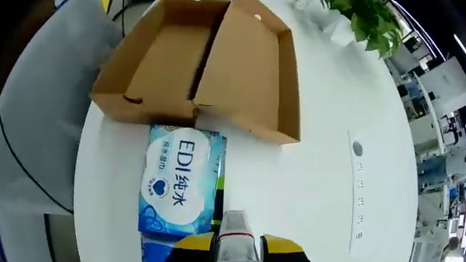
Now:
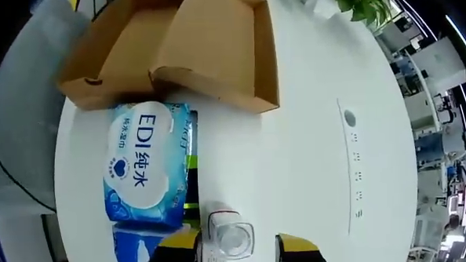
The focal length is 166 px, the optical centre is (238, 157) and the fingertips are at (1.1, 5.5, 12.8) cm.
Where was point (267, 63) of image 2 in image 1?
[290, 98]
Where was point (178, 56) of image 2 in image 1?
[216, 89]
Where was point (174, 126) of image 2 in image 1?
[210, 154]
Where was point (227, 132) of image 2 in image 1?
[252, 160]
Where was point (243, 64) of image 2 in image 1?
[270, 97]
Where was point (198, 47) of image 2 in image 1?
[232, 79]
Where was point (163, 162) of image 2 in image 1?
[200, 186]
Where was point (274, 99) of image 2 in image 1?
[296, 136]
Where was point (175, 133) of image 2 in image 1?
[211, 160]
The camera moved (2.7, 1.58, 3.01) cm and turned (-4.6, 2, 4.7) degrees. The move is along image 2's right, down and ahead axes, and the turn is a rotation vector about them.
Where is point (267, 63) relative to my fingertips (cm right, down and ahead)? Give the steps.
In image 1: (290, 98)
Lens distortion: too large to triangulate
Depth ≈ 22.5 cm
Right of the camera ≈ 4.5 cm
Down from the camera ≈ -14.6 cm
Offset = (right, down, depth) − fingertips = (4.5, -14.6, 22.5) − (1.1, 5.5, 12.8) = (3.4, -20.1, 9.7) cm
If I closed now, would that point be between the fingertips? no
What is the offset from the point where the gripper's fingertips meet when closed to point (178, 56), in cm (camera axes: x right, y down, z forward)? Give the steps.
In image 1: (216, 89)
Lens distortion: too large to triangulate
Depth ≈ 15.0 cm
Right of the camera ≈ -6.6 cm
Down from the camera ≈ -11.1 cm
Offset = (right, down, depth) − fingertips = (-6.6, -11.1, 15.0) − (1.1, 5.5, 12.8) = (-7.7, -16.6, 2.2) cm
If I closed now, would that point be between the fingertips? no
